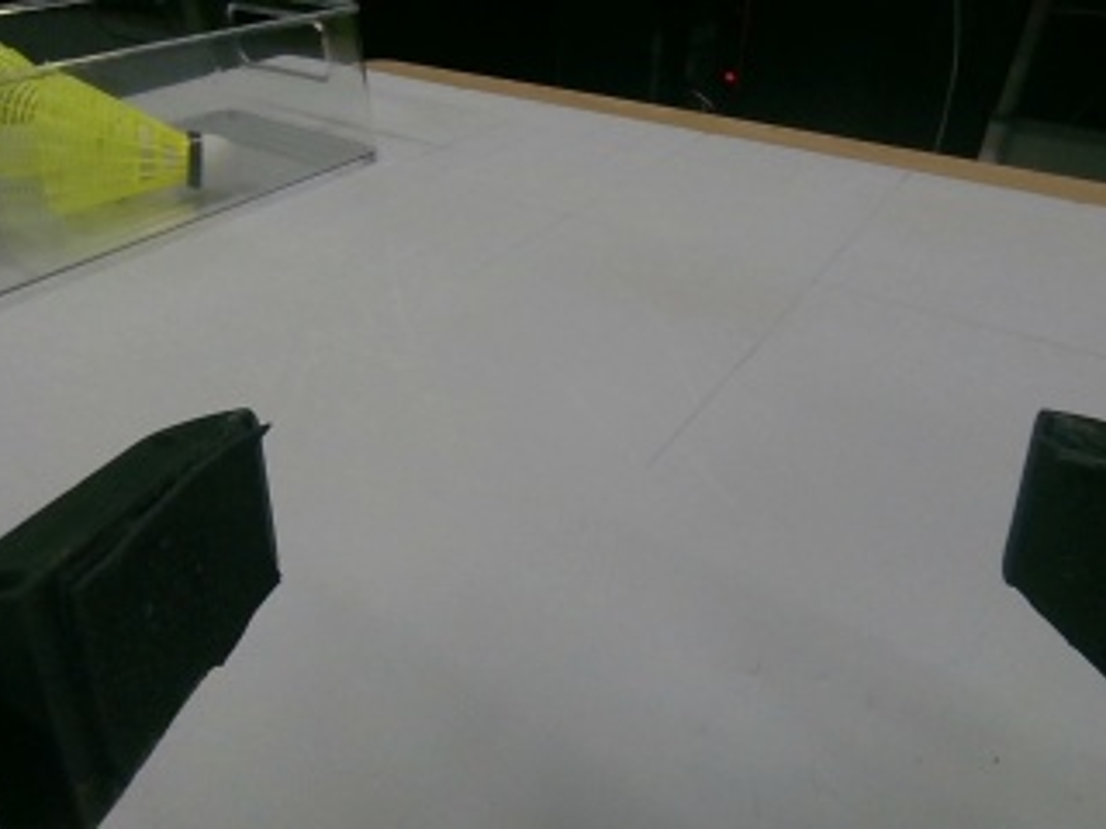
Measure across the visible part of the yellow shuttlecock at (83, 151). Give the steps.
True span ≈ 4.8 cm
Opposite edges: (59, 208), (107, 97)
Span in the image = √((107 − 59)² + (208 − 97)²) = 121 px
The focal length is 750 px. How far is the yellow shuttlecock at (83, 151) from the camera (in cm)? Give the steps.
Depth = focal length × true span ÷ span in the image = 750 × 4.8 ÷ 121 = 29.8 cm
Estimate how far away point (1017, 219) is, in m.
0.37
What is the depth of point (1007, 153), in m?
1.44
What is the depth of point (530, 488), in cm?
21.4
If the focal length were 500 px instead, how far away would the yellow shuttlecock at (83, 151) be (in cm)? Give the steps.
Depth = focal length × true span ÷ span in the image = 500 × 4.8 ÷ 121 = 19.8 cm
